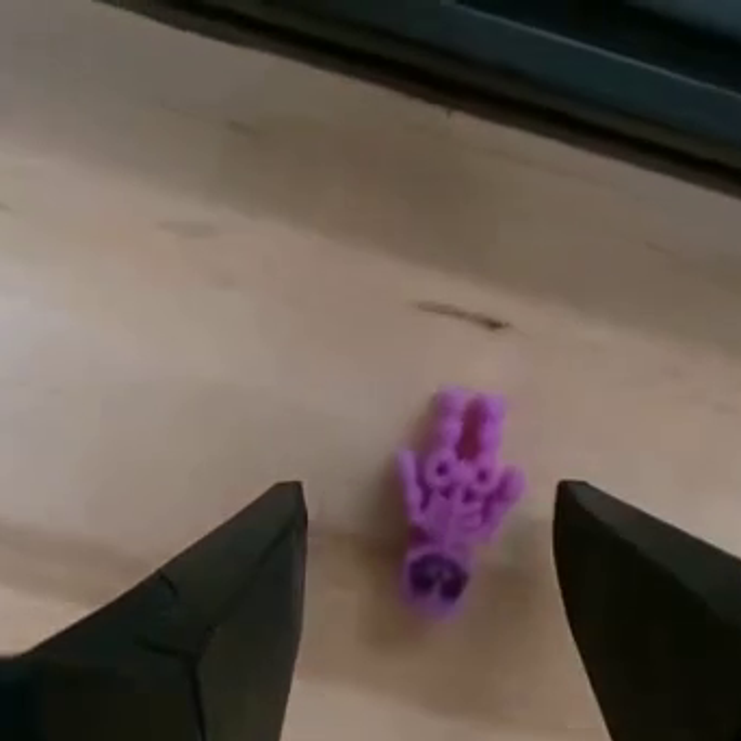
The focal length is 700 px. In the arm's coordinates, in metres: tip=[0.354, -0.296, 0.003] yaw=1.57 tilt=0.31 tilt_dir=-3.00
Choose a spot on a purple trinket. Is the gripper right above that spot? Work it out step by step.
Purple trinket: at (447, 501)
Spot straight below the gripper: (439, 502)
Gap right in the image ≈ 0.001 m
Gap up in the image ≈ 0.000 m
Image right, in the arm's axes = (cos(yaw), sin(yaw)) = (cos(1.57), sin(1.57)) = (0.001, 1.000)
Image up, in the arm's axes = (-sin(yaw), cos(yaw)) = (-1.000, 0.001)
Move = gap right × image right + gap up × image up = 0.001 × (0.001, 1.000) + 0.000 × (-1.000, 0.001) = (0.000, 0.001) m
Goal = tip + move = (0.354, -0.296) + (0.000, 0.001) = (0.354, -0.295) m
Distance to move = √(0.000² + 0.001²) = 0.001 m
Lined up (within 0.02 m)? 0.001 < 0.02, so yes
